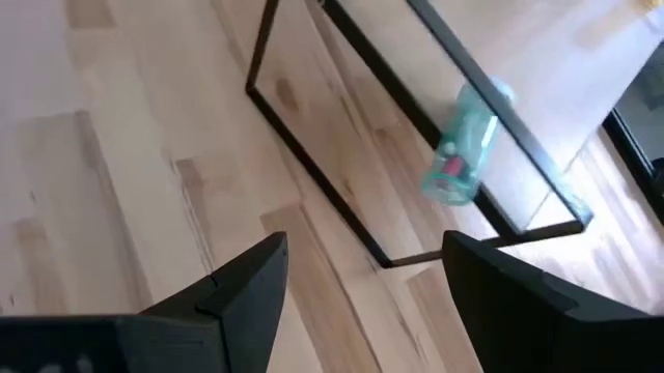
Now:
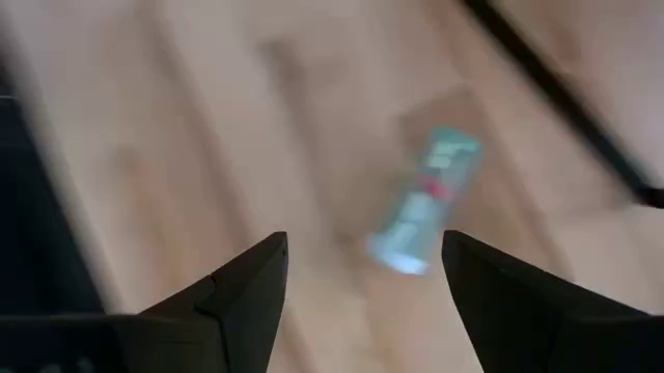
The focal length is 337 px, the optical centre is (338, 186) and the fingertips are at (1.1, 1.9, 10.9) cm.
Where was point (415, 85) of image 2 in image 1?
[273, 196]
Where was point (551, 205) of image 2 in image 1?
[343, 269]
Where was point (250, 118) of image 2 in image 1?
[158, 206]
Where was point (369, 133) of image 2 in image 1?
[245, 224]
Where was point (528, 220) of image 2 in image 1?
[335, 276]
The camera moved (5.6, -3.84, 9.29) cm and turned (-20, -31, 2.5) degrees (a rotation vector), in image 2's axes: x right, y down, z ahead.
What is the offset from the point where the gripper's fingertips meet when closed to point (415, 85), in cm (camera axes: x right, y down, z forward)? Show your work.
In image 1: (273, 196)
Lens distortion: small
With the camera's turn undone = (273, 196) rotated by (20, 31, -2.5) degrees = (463, 68)
Disparity in x = 463 − 415 = 48 px
Pixels from centre = 463 − 338 = 125 px
Depth = (focal length × move right − pixels from centre × move ahead) / disparity = (337 × 5.6 − 125 × 9.29) / 48 = (1887.2 − 1161.25) / 48 = 725.95 / 48 = 15.1 cm
Right of the camera = (x − centre x) × depth / focal length = (415 − 338) × 15.1 / 337 = 3.5 cm
Down from the camera = (y − centre y) × depth / focal length = (85 − 186) × 15.1 / 337 = -4.5 cm
From the fingertips = (right, down, depth) − fingertips = (3.5, -4.5, 15.1) − (1.1, 1.9, 10.9) = (2.4, -6.4, 4.2) cm
If I closed now, would that point be between the fingertips? no
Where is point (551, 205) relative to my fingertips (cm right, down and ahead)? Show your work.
In image 1: (343, 269)
Lens distortion: small
With the camera's turn undone = (343, 269) rotated by (20, 31, -2.5) degrees = (548, 146)
Disparity in y = 146 − 205 = -59 px
Pixels from centre = 146 − 186 = -40 px
Depth = (focal length × move down − pixels from centre × move ahead) / disparity = (337 × (-3.84) − (-40) × 9.29) / (-59) = (-1294.08 − (-371.6)) / (-59) = -922.48 / (-59) = 15.6 cm
Right of the camera = (x − centre x) × depth / focal length = (551 − 338) × 15.6 / 337 = 9.9 cm
Down from the camera = (y − centre y) × depth / focal length = (205 − 186) × 15.6 / 337 = 0.9 cm
From the fingertips = (right, down, depth) − fingertips = (9.9, 0.9, 15.6) − (1.1, 1.9, 10.9) = (8.8, -1.0, 4.7) cm
If I closed now, would that point be between the fingertips? no
